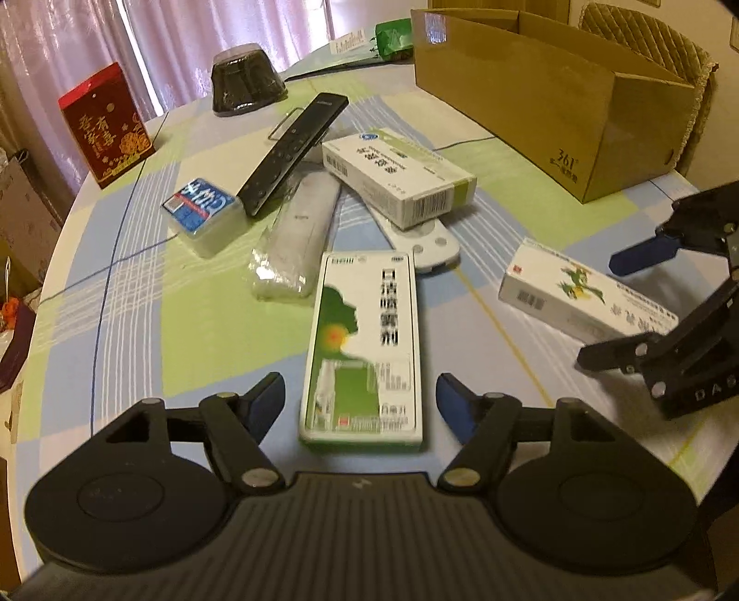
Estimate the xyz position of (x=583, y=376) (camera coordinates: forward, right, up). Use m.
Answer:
(0.171, 0.132, -0.048)

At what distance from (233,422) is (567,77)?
0.318 meters

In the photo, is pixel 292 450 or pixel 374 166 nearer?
pixel 292 450

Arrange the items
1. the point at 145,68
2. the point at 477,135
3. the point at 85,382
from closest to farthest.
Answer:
1. the point at 85,382
2. the point at 477,135
3. the point at 145,68

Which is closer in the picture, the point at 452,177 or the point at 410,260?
the point at 410,260

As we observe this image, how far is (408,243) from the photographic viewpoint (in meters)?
0.230

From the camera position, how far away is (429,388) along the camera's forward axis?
182 mm

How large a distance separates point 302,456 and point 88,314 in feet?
0.812

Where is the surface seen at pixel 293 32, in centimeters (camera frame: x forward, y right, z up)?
(111.8, -29.0, 110.4)

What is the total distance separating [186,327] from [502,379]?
213 mm

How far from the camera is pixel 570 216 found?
0.831 feet

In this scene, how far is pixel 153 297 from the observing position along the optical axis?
24.9 centimetres

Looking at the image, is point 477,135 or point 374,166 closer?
point 374,166

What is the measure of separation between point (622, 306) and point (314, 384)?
182 millimetres

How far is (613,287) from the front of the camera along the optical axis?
173 millimetres

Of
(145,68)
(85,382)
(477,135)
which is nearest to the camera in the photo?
(85,382)

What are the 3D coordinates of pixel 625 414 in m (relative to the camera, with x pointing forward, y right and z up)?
(0.151, 0.156, -0.071)

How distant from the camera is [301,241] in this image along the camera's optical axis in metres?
0.241

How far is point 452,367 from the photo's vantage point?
18.8 centimetres

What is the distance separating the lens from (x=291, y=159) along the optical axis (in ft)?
0.959

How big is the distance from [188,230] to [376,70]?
0.472 metres

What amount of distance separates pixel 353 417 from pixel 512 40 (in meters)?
0.337

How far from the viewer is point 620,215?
249 mm
